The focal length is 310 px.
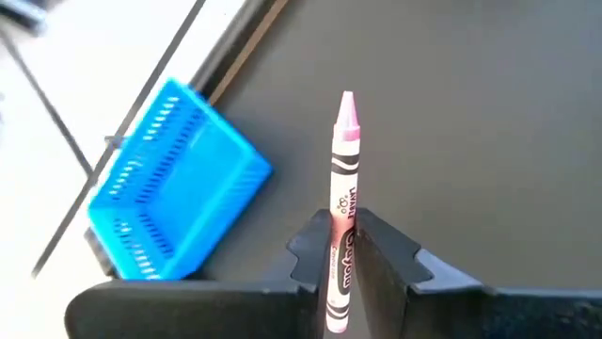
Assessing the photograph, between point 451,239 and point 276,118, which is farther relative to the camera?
point 276,118

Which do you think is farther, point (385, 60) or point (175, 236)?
point (175, 236)

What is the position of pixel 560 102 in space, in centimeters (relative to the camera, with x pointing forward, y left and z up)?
(18.3, -15.6, 4.3)

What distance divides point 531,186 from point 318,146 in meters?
0.14

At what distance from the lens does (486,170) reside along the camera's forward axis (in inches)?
7.67

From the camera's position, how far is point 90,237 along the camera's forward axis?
33.0 centimetres

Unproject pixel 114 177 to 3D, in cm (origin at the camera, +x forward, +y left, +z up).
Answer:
(26.7, 16.7, -0.4)

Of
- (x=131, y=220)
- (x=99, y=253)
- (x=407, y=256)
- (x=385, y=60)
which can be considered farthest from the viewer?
(x=99, y=253)

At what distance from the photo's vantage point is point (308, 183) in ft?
0.80

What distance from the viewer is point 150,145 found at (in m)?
0.27

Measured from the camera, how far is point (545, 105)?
186 mm

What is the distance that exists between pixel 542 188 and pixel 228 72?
0.26m

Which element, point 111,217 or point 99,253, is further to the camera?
point 99,253

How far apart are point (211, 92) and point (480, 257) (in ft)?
0.83

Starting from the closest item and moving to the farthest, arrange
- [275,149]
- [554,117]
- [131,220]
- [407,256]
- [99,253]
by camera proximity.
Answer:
[407,256]
[554,117]
[275,149]
[131,220]
[99,253]

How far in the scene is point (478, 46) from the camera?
0.20 meters

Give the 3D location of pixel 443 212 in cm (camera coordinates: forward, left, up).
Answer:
(20.2, -9.3, -2.6)

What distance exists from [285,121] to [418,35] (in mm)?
120

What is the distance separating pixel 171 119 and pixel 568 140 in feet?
0.95

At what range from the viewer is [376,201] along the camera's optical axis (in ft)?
0.73

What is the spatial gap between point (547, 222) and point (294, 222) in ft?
0.55

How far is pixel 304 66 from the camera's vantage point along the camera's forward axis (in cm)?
25.7

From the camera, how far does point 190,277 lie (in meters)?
0.28
